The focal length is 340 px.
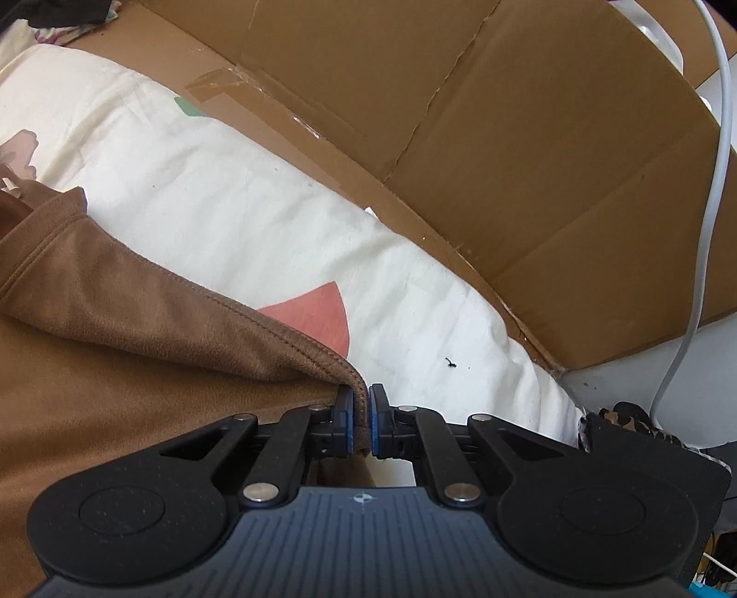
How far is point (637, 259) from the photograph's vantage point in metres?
0.148

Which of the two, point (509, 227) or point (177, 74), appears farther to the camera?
point (177, 74)

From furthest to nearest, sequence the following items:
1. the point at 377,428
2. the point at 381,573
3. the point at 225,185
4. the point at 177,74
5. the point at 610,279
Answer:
the point at 177,74, the point at 225,185, the point at 610,279, the point at 377,428, the point at 381,573

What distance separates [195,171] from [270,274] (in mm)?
90

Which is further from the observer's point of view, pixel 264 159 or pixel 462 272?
pixel 462 272

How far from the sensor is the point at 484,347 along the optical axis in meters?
0.196

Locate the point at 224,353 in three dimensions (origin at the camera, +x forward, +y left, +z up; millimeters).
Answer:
(121, 54, -15)

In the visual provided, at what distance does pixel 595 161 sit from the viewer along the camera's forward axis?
0.136m

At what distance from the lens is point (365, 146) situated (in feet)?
0.771

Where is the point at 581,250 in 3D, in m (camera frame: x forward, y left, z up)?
(0.173, -0.127, 0.036)

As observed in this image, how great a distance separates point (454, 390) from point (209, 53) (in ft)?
1.273

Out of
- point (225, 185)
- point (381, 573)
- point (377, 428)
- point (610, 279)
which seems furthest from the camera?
point (225, 185)

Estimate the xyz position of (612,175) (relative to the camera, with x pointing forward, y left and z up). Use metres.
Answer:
(0.134, -0.127, 0.071)

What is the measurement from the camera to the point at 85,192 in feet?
0.503

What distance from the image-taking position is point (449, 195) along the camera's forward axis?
0.217 m

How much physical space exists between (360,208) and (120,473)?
20.3 cm

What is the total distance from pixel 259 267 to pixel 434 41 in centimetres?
16.9

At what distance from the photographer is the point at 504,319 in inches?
9.39

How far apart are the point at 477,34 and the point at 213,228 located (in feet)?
0.612

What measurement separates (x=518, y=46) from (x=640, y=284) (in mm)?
149

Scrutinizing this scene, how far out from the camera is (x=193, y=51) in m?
0.250

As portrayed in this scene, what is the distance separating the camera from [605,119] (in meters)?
0.118

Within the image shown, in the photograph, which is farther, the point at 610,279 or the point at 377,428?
the point at 610,279
